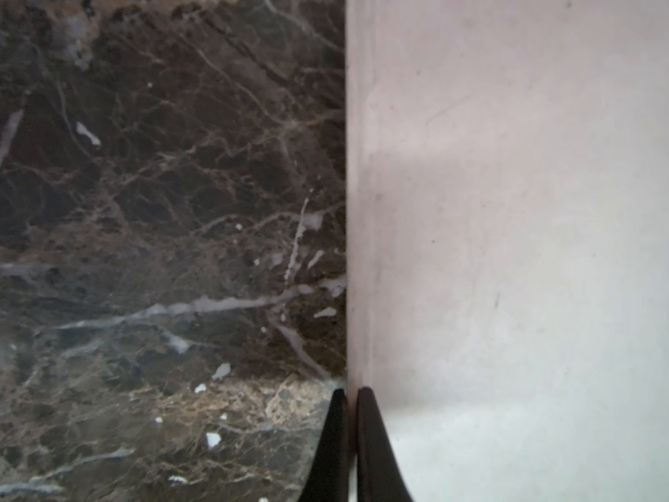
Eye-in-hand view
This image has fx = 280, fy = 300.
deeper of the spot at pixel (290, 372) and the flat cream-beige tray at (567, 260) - The spot at pixel (290, 372)
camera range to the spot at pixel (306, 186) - 11 cm
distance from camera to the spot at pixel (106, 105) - 10 cm
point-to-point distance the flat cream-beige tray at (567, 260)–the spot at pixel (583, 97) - 5 cm
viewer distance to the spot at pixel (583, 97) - 9 cm
